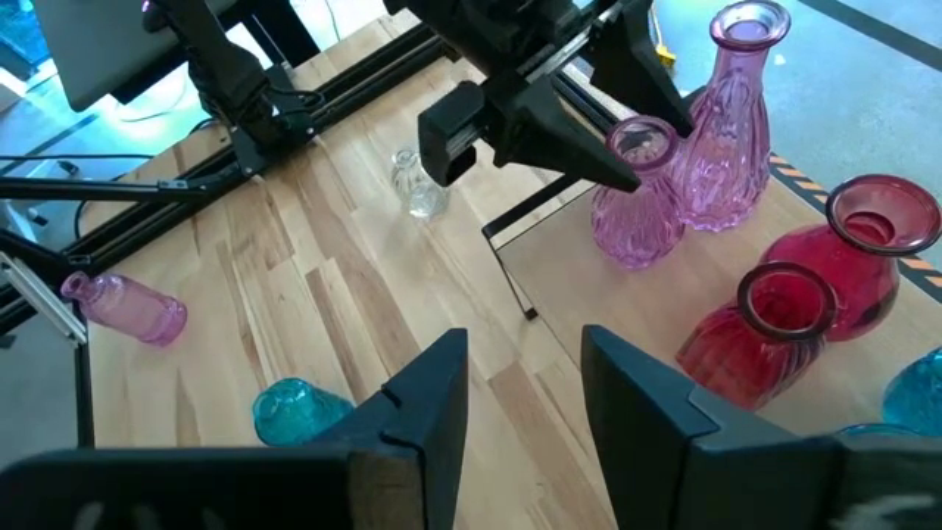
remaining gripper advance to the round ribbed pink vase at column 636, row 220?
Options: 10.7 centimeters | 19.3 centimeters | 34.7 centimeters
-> 19.3 centimeters
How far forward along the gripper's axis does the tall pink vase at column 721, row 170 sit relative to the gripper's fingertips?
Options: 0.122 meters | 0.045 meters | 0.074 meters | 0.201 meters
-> 0.201 meters
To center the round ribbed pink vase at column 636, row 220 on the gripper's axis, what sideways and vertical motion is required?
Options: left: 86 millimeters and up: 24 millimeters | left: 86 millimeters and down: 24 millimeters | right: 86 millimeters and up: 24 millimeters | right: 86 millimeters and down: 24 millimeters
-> right: 86 millimeters and down: 24 millimeters
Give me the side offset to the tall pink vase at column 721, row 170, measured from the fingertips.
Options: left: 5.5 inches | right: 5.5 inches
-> right: 5.5 inches
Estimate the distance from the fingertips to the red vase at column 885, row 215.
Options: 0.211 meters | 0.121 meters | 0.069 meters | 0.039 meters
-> 0.211 meters
